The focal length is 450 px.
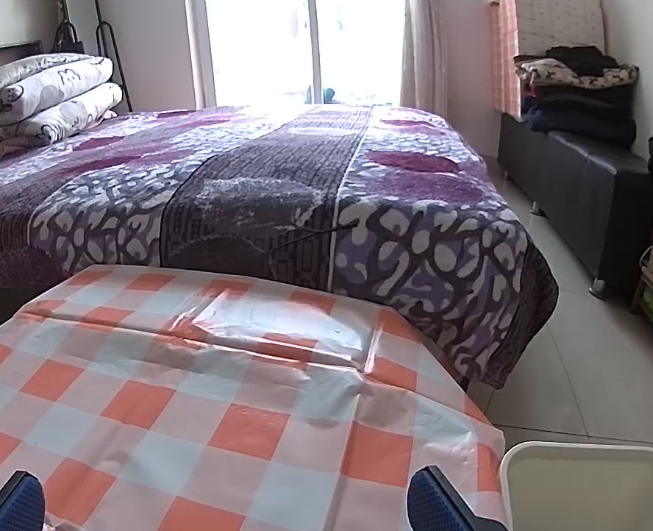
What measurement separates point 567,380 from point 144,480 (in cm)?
86.8

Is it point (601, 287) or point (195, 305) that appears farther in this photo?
point (601, 287)

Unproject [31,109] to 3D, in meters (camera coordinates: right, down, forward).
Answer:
(-1.078, -0.667, 1.412)

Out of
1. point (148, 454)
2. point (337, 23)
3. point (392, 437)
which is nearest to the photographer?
point (148, 454)

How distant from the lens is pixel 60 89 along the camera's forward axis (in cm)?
154.0

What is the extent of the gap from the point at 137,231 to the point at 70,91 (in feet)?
4.61

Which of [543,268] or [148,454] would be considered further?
[543,268]

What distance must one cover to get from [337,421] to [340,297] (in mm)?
231

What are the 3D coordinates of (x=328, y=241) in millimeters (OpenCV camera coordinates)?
(3, -33, 623)

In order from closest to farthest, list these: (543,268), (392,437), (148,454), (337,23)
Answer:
(148,454) → (392,437) → (543,268) → (337,23)

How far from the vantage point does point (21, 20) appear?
1861 millimetres

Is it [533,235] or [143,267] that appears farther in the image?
[533,235]

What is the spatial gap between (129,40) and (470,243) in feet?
8.92

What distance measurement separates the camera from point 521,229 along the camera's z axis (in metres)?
0.63

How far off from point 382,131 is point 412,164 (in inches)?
16.53

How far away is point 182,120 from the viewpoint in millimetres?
1668

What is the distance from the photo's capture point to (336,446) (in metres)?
0.35

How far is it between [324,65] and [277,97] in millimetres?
365

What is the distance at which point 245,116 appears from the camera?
5.194 feet

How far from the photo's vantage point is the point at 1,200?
0.77 m

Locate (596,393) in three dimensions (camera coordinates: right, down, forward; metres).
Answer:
(0.591, 0.231, 0.819)

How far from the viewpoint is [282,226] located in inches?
24.88

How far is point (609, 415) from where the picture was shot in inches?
29.72
